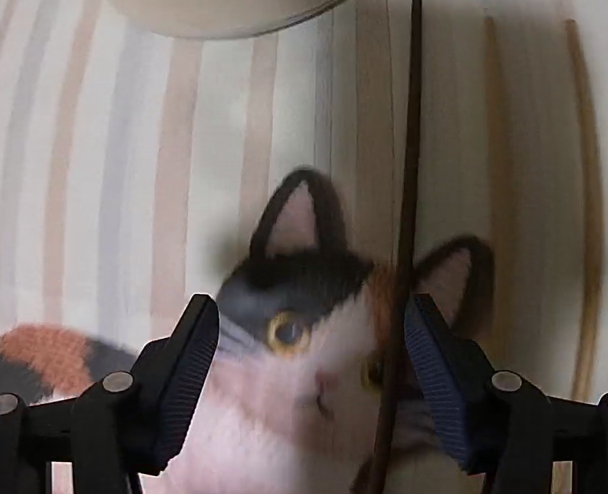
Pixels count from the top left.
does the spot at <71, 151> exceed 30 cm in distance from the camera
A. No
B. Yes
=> A.
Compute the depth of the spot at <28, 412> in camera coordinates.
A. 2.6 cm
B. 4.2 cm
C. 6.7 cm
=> C.
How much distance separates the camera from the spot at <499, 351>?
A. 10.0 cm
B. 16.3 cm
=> B.
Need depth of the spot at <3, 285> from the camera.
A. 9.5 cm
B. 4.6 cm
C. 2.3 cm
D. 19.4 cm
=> D.
